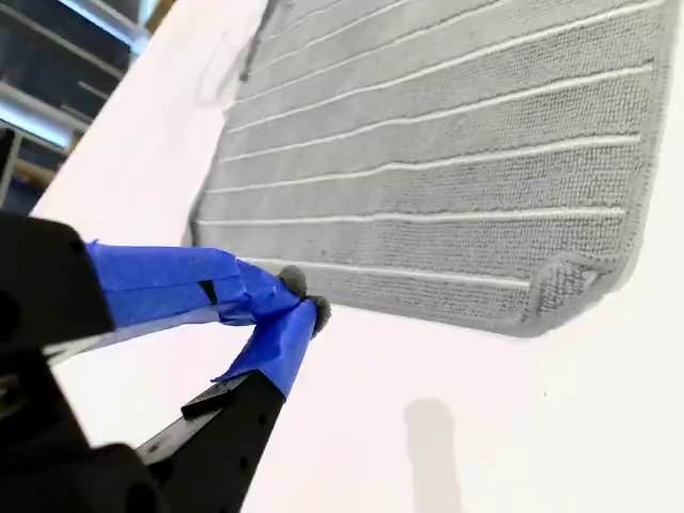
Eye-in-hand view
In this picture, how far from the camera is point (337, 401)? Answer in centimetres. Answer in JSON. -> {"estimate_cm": 20.3}
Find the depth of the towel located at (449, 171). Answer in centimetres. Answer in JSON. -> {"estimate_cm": 19.6}
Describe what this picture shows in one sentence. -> A black gripper with blue tape on its fingers is held next to a grey cloth with light stripes, which lies on a white surface with one corner folded over.
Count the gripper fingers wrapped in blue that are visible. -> Two fingers
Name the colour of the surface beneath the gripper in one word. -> White
